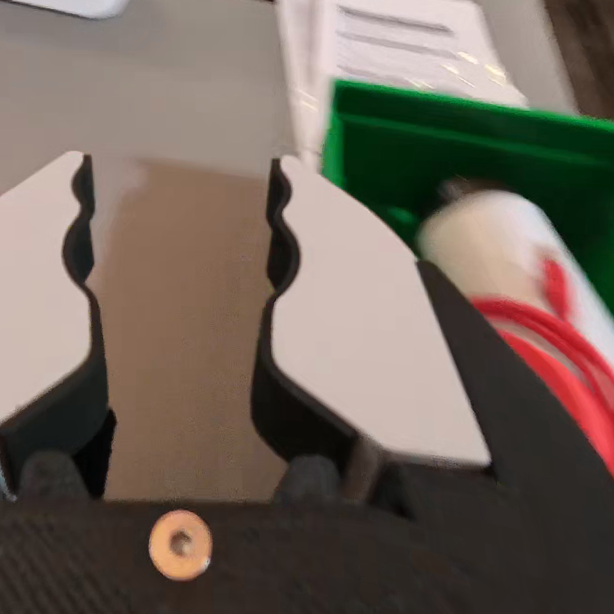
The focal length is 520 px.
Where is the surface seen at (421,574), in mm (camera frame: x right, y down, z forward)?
(9, 24, 60)

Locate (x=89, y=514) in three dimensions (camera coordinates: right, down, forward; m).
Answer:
(-0.023, 0.020, 0.055)

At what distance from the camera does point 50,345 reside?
72 mm

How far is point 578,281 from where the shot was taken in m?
0.319

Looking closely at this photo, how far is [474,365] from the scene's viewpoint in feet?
0.282

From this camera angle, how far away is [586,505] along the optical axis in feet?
0.243

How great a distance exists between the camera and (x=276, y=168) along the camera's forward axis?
120mm

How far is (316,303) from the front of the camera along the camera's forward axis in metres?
0.089

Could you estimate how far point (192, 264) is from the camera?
34.6cm

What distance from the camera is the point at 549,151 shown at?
366mm

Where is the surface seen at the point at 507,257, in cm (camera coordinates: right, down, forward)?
(10.3, -3.4, 31.9)

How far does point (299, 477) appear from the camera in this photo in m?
0.067
